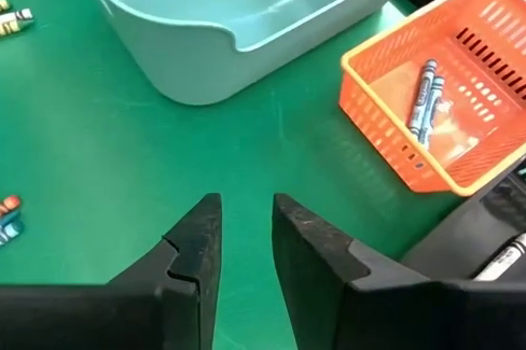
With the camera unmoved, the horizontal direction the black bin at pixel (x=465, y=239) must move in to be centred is left.
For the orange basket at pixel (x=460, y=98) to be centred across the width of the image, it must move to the left.
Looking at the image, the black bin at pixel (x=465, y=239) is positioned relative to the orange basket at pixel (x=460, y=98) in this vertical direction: down.
